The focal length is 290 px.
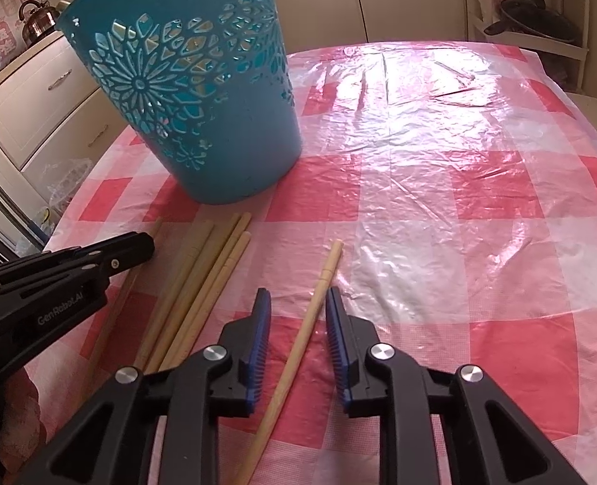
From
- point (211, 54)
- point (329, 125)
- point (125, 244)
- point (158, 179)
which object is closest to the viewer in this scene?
point (211, 54)

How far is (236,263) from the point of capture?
16.0 cm

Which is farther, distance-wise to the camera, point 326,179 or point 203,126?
point 326,179

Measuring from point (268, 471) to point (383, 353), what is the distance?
0.237 feet

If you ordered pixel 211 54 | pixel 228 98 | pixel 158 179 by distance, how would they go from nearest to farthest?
pixel 211 54
pixel 228 98
pixel 158 179

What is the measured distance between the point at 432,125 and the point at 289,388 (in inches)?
7.46

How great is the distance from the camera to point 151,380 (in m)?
0.072

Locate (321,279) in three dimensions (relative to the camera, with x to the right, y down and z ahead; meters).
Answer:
(0.011, 0.018, 0.138)

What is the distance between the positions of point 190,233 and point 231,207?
3.3cm

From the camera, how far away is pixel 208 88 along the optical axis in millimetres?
122

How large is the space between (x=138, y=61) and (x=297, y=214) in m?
0.121

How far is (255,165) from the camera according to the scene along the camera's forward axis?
17.2cm

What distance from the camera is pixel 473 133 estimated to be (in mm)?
167

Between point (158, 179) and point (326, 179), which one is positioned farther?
point (158, 179)

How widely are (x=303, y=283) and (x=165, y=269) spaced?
0.302 ft

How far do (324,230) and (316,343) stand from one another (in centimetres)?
6.2

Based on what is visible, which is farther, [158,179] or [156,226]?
[158,179]

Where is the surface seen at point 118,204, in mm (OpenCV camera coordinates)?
(-167, -33, 232)

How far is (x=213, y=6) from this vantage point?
0.304 ft

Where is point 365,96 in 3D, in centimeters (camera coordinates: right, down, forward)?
(5.8, -12.5, 22.4)

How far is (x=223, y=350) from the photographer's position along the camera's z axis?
0.263 feet

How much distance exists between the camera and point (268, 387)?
11.5 cm

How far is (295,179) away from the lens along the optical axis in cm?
18.7
